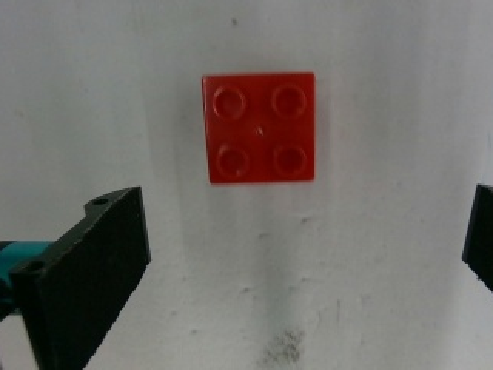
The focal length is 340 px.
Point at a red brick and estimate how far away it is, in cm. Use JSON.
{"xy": [259, 128], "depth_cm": 12.0}
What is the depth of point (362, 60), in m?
0.133
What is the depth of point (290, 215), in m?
0.149
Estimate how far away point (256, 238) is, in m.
0.152
